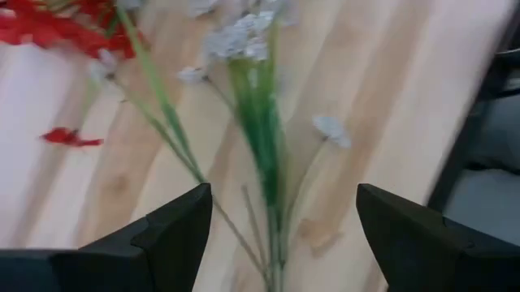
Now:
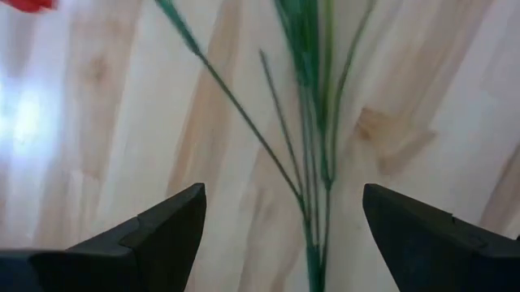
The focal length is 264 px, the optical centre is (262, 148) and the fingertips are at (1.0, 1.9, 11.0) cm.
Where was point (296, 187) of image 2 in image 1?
[261, 266]
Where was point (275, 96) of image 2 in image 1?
[250, 208]
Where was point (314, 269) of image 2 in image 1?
out of view
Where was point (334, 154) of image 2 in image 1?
[286, 246]
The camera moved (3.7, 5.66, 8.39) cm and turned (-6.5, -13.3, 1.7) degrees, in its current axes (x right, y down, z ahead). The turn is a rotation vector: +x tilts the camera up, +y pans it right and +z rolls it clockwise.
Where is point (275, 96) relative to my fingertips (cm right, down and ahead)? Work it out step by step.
Same point in image 1: (250, 208)
Lens distortion: small
Corrected for the turn = (250, 208) rotated by (6.5, 13.3, -1.7) degrees = (313, 177)
Disparity in y = 177 - 96 = 81 px
Pixels from centre = 177 - 148 = 29 px
Depth = (focal length * move down - pixels from centre * move ahead) / disparity = (264 * 5.66 - 29 * 8.39) / 81 = (1494.24 - 243.31) / 81 = 1250.93 / 81 = 15.4 cm
Right of the camera = (x - centre x) * depth / focal length = (275 - 262) * 15.4 / 264 = 0.8 cm
Down from the camera = (y - centre y) * depth / focal length = (96 - 148) * 15.4 / 264 = -3.0 cm
Offset = (right, down, depth) - fingertips = (0.8, -3.0, 15.4) - (1.0, 1.9, 11.0) = (-0.2, -4.9, 4.4) cm
Is that point where the fingertips would close? no
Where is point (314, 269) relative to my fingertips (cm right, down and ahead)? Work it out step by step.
Same point in image 1: out of view, so can't triangulate
Estimated depth ≈ 16.7 cm
Right of the camera ≈ 3.4 cm
Down from the camera ≈ 7.8 cm
Offset = (right, down, depth) - fingertips = (3.4, 7.8, 16.7) - (1.0, 1.9, 11.0) = (2.4, 5.9, 5.7) cm
Is that point where the fingertips would close? no
